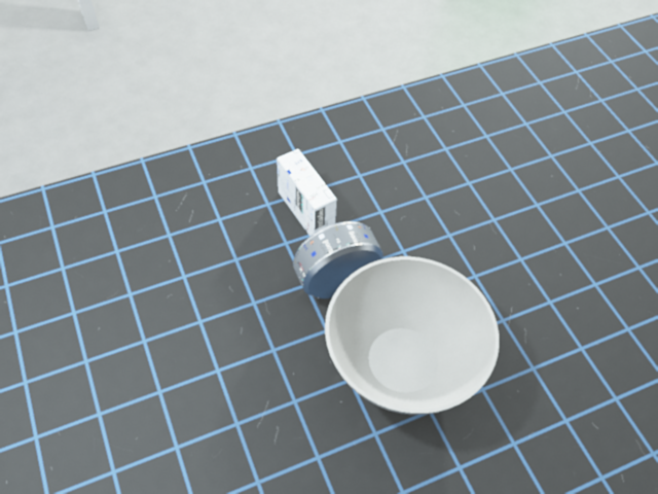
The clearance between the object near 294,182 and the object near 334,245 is 3.9 cm.
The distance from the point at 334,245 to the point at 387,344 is 11.3 cm.
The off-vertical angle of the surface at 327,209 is 1 deg.
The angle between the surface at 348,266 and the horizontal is 90 deg.
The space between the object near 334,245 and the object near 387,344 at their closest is 1.1 cm.
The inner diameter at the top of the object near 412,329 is 14.7 cm.
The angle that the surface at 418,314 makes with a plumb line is 41 deg.
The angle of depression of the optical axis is 56 deg.
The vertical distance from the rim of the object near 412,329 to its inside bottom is 6.3 cm.
